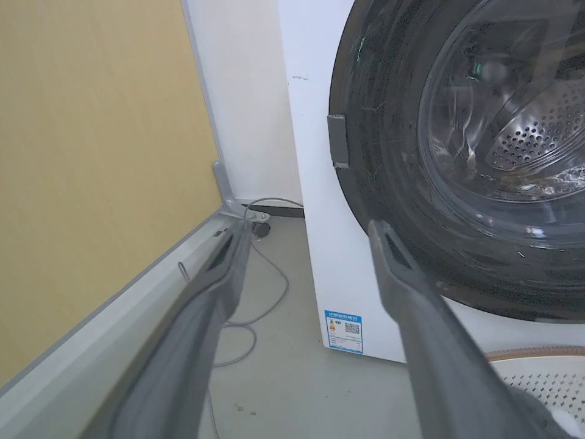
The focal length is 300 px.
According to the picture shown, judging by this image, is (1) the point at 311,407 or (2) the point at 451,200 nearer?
(2) the point at 451,200

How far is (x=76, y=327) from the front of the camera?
733mm

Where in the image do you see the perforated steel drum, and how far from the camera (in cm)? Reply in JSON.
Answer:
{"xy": [537, 135], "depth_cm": 32.4}

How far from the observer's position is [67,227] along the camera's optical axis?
2.240 feet

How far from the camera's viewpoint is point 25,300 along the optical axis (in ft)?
2.071

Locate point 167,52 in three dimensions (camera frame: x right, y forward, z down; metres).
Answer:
(-0.346, 0.833, -0.463)

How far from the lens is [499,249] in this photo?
35.7 centimetres

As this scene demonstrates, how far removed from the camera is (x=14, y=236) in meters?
0.597

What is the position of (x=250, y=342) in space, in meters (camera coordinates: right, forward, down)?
(-0.097, 0.700, 0.283)

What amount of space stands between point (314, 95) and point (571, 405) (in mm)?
604

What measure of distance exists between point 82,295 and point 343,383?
24.83 inches

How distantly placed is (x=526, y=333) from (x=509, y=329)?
0.96 inches

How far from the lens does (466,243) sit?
366 mm

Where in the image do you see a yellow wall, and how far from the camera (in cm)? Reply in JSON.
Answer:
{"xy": [50, 153], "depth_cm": 62.8}

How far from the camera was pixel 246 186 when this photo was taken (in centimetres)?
114.7

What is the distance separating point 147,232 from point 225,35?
614 mm

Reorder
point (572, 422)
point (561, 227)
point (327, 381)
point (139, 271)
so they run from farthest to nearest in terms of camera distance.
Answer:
point (139, 271)
point (327, 381)
point (572, 422)
point (561, 227)

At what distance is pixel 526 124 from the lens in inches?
12.70

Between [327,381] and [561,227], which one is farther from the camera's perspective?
[327,381]
